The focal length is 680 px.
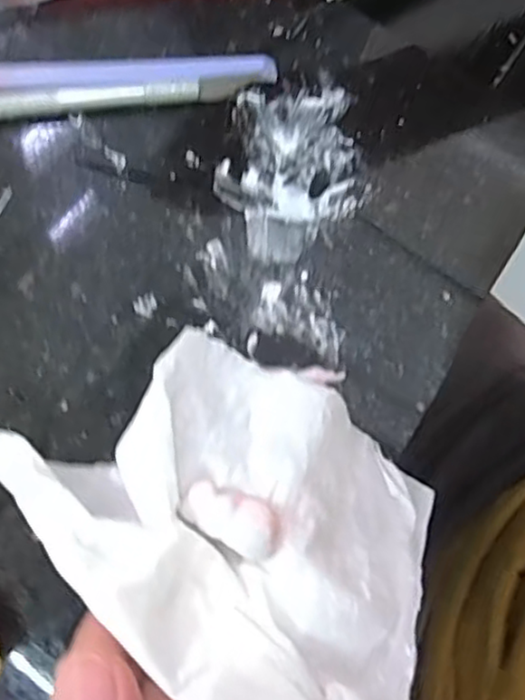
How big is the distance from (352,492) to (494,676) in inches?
8.34

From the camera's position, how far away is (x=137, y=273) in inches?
8.39

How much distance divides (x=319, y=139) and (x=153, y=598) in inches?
6.18

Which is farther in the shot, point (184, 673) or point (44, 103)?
point (44, 103)

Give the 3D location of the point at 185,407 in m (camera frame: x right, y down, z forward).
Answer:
(-0.022, 0.015, 0.191)

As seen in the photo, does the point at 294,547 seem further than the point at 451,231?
No

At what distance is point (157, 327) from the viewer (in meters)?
0.211

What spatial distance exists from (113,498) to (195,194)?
102 millimetres

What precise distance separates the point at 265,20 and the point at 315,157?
61 mm

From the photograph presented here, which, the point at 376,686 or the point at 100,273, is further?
the point at 100,273

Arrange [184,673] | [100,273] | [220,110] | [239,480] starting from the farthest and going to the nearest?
[220,110] > [100,273] > [239,480] > [184,673]

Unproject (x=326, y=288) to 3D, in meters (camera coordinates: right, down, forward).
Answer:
(0.020, -0.021, 0.224)

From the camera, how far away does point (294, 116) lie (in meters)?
0.237

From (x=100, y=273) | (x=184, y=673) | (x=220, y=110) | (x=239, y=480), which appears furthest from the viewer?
(x=220, y=110)

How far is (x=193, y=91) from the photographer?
22.8 centimetres

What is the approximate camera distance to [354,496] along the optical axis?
0.197 metres

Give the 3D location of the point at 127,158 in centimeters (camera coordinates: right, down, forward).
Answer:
(-4.6, -6.6, 22.2)

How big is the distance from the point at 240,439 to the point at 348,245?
76 mm

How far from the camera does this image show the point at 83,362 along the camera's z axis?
204 mm

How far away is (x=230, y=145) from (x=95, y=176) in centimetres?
4.8

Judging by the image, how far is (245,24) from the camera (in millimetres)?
244

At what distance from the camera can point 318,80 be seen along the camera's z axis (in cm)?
24.2

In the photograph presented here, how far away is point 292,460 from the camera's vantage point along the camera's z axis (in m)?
0.186
